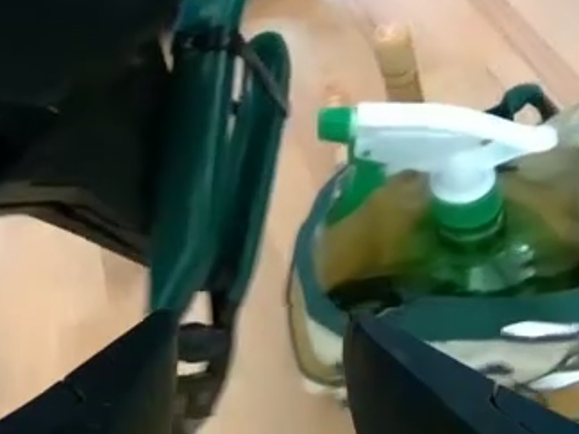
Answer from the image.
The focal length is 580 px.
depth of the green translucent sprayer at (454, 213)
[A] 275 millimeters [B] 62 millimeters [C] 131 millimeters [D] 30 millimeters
A
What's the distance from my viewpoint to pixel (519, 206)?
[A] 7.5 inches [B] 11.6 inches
B
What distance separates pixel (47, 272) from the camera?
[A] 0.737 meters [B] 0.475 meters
B
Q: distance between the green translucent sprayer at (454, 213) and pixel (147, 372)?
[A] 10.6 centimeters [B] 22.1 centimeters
B
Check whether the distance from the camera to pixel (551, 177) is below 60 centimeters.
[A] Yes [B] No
A
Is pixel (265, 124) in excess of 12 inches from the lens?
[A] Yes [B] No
B
